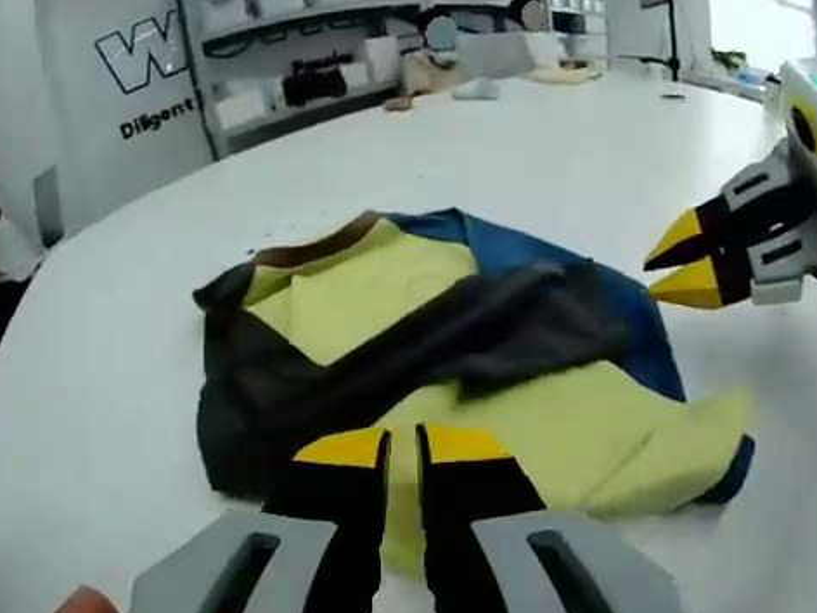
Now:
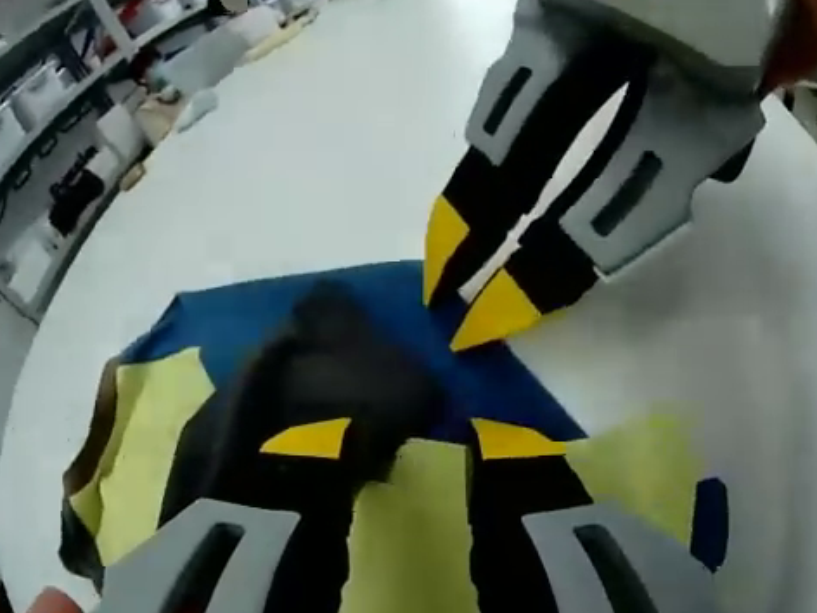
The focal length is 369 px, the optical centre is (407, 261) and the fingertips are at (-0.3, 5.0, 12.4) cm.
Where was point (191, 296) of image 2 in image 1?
[468, 215]
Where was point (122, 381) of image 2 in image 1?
[377, 229]
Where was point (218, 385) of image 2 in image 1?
[484, 276]
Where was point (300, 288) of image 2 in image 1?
[563, 254]
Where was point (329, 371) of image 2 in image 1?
[573, 305]
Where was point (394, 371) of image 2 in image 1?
[609, 323]
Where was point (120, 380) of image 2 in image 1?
[376, 227]
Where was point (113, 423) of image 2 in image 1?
[348, 246]
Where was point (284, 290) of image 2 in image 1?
[549, 249]
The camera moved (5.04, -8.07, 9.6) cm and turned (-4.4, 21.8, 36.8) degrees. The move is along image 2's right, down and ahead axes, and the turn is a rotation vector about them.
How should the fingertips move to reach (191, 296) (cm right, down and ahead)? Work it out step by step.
Same point in image 1: (468, 215)
Lens distortion: too large to triangulate
Depth ≈ 23.8 cm
Right of the camera ≈ -16.0 cm
Down from the camera ≈ 2.6 cm
From the fingertips = (right, down, depth) - fingertips = (-16.0, 2.6, 23.8) - (-0.3, 5.0, 12.4) = (-15.7, -2.4, 11.4) cm
Would closing now pinch that exact spot? no
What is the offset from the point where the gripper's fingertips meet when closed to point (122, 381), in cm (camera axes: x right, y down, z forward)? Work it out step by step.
Same point in image 1: (377, 229)
Lens distortion: too large to triangulate
Depth ≈ 19.9 cm
Right of the camera ≈ -21.0 cm
Down from the camera ≈ 8.8 cm
From the fingertips = (right, down, depth) - fingertips = (-21.0, 8.8, 19.9) - (-0.3, 5.0, 12.4) = (-20.7, 3.8, 7.5) cm
Would closing now pinch that exact spot? no
